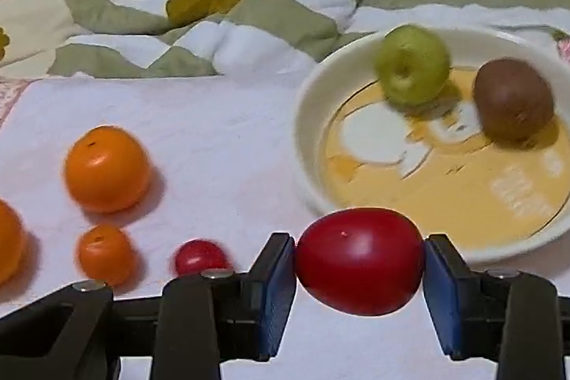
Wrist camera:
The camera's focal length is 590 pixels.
If the gripper were lined up over the green apple but meant to reach the kiwi, which way should it shift in the image, right or left? -> right
I want a half-size crop that excludes the green apple. Which half do I discard, left or right? -> right
If the green apple is ranked as more distant from the camera than the red tomato-looking fruit at (359, 260), is that ranking wrong or correct? -> correct
With equal real widths, which would appear wider in the image: the red tomato-looking fruit at (359, 260) or the kiwi? -> the red tomato-looking fruit
Would a robot be mistaken if it reported that the red tomato-looking fruit at (359, 260) appears left of the kiwi in the camera image? -> no
